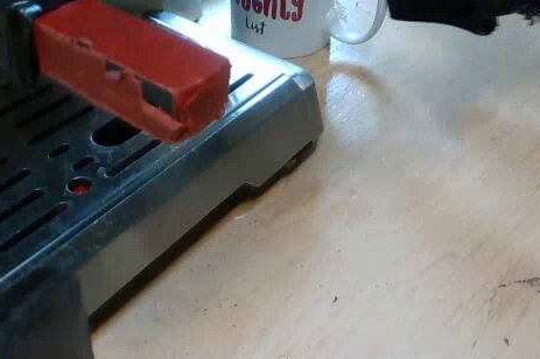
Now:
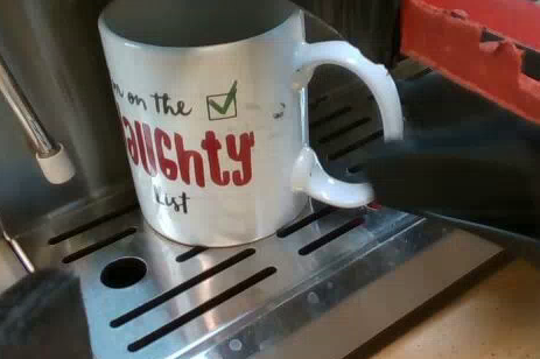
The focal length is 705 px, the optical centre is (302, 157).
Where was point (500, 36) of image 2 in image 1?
[121, 67]
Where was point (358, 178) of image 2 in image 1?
[60, 162]
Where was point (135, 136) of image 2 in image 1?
out of view
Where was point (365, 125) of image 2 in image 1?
[66, 103]
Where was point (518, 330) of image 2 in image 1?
[226, 283]
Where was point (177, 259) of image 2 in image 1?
out of view
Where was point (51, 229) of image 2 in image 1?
out of view
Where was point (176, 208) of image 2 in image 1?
out of view
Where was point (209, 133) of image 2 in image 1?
out of view
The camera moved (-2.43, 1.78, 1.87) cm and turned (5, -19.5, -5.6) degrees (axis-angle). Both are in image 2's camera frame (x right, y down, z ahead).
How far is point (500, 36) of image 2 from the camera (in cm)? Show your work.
Match in image 1: (121, 67)
Lens distortion: small
Without the rotation = (121, 67) rotated by (-5, 19.5, 5.6) degrees = (371, 126)
Disparity in x = 371 - 500 = -129 px
Pixels from centre = 371 - 302 = 69 px
Depth = (focal length * move right - pixels from centre * move ahead) / disparity = (705 * (-2.43) - 69 * 1.87) / (-129) = (-1713.15 - 129.03) / (-129) = -1842.18 / (-129) = 14.3 cm
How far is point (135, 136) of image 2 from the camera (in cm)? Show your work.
Match in image 1: out of view, so can't triangulate
Depth: about 28.4 cm
